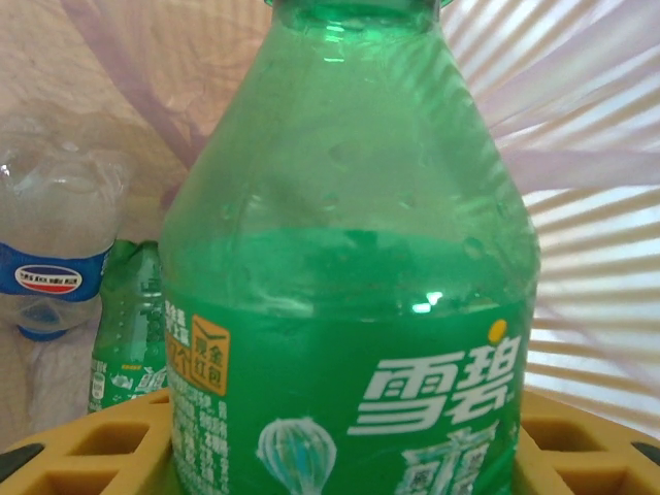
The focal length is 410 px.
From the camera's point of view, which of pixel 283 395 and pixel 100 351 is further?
pixel 100 351

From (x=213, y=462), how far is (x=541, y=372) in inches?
14.15

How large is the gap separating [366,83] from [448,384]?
0.123ft

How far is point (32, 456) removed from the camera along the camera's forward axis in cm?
6.1

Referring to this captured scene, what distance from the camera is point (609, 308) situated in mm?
328

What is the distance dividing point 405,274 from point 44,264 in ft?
0.673

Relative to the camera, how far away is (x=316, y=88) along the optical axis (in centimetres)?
5.2

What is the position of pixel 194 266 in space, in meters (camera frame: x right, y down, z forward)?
(-0.017, 0.002, 0.051)

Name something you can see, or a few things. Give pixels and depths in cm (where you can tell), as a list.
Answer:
- green Sprite bottle (351, 309): 4.3 cm
- clear Pepsi bottle (52, 258)

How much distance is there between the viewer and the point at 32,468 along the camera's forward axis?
2.29 inches

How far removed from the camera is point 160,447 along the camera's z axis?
0.208 ft

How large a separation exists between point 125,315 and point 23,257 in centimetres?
5.6

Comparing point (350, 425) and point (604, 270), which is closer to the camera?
point (350, 425)

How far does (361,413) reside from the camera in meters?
0.045

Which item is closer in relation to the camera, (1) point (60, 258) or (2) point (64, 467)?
(2) point (64, 467)

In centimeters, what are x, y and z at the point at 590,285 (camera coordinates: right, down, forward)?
(21.9, 3.1, 33.2)

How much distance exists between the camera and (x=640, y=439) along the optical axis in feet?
0.206

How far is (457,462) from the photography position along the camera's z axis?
0.049 metres
